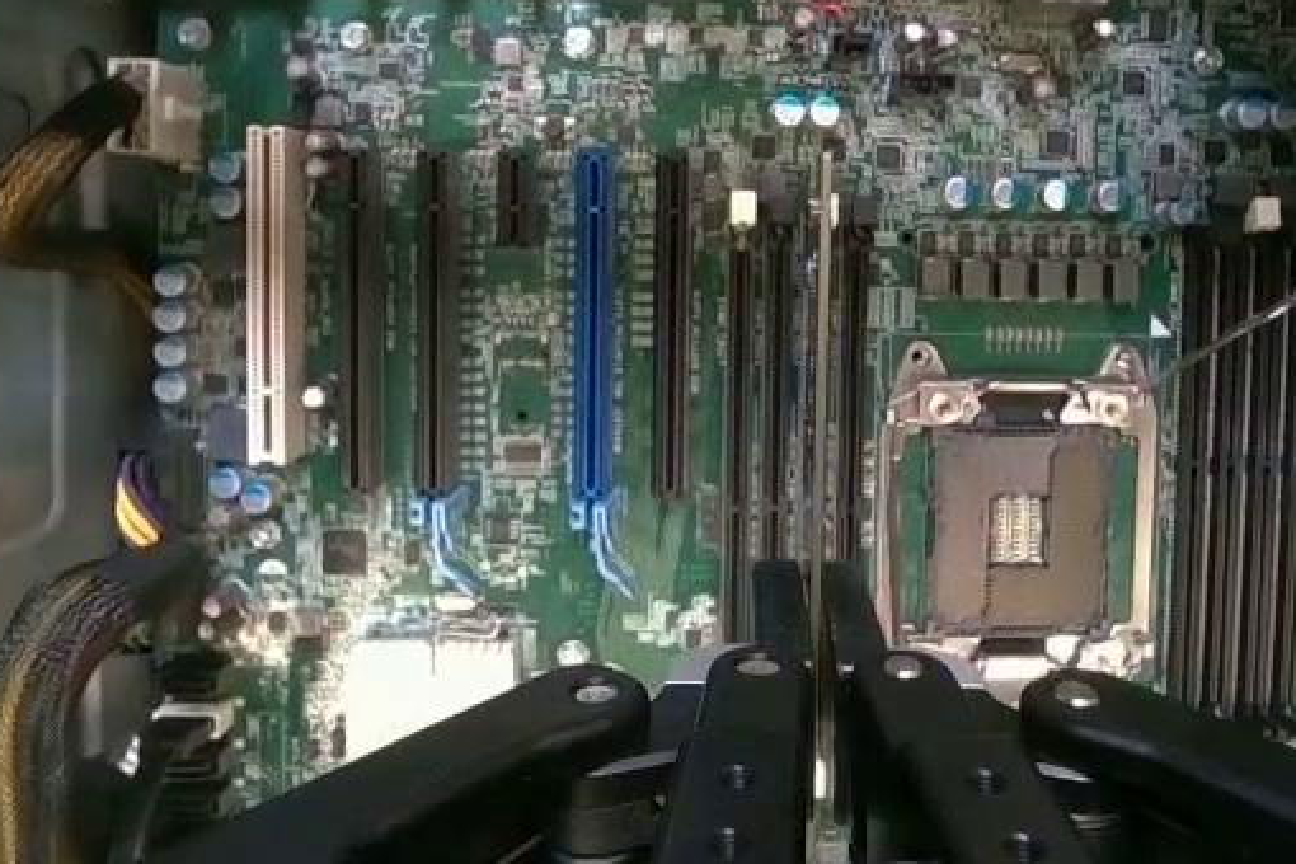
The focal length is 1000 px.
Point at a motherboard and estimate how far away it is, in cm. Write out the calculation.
Position in the image: (573, 306)
Opposite edges: (159, 398), (1193, 325)
Size in the image = sqrt((1193 - 159)^2 + (398 - 325)^2) = 1037 px
Real size ≈ 27.5 cm
Distance from the camera = focal length * real size / size in the image = 1000 * 27.5 / 1037 = 26.5 cm
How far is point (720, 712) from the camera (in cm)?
9.7
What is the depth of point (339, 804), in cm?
8.0
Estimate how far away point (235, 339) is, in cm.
26.3
